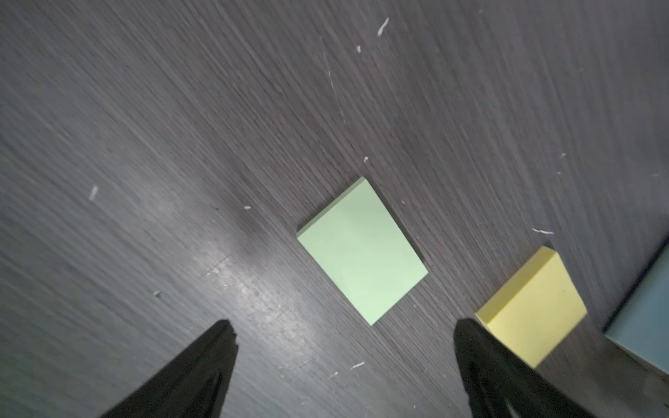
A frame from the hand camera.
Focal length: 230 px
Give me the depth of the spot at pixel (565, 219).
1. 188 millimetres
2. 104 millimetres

1.

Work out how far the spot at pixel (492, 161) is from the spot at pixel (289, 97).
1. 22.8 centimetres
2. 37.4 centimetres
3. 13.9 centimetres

3.

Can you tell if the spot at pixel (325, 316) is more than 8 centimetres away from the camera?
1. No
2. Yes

2.

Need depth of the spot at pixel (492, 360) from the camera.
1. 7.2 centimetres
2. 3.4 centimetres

1.

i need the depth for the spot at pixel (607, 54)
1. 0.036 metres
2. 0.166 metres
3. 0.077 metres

2.

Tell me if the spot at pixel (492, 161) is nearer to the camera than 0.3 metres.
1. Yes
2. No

1.

